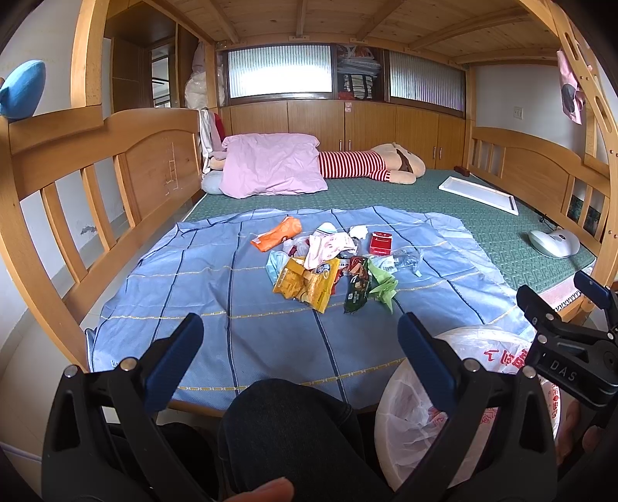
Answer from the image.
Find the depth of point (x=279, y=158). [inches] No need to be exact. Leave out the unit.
43

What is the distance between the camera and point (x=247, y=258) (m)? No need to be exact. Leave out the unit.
0.61

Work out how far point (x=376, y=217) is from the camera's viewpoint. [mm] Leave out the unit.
798

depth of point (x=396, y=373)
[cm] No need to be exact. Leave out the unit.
26

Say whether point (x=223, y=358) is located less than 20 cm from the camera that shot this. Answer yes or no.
No

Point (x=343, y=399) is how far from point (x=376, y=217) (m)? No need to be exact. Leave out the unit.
0.63

